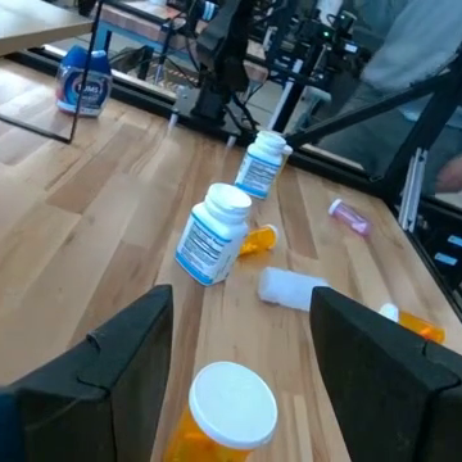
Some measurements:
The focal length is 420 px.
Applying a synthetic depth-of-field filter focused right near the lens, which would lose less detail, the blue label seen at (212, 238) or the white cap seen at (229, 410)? the white cap
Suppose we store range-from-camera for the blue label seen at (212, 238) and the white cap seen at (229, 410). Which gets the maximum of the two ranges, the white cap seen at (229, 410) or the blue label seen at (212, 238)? the blue label
